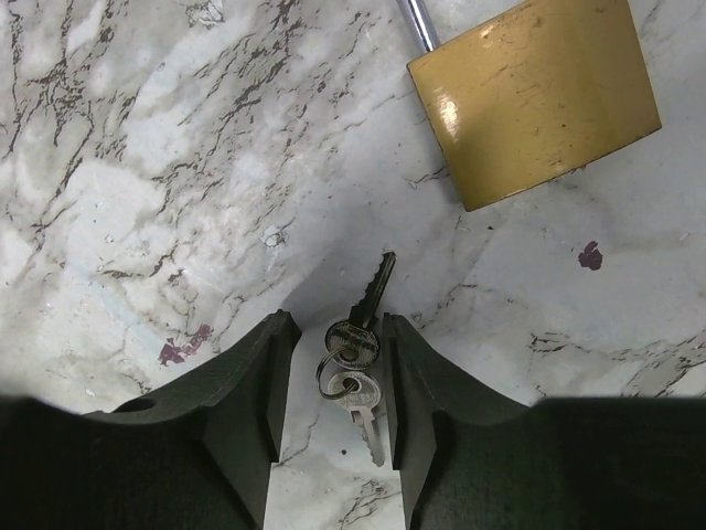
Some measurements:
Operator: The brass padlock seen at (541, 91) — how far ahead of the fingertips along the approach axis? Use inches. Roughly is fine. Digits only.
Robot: 1
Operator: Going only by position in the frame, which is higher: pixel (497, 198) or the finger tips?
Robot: pixel (497, 198)
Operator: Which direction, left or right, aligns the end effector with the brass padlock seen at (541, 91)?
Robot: right
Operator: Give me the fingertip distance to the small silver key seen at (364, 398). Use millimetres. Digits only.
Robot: 30
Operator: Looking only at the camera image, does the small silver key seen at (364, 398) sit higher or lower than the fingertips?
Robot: lower
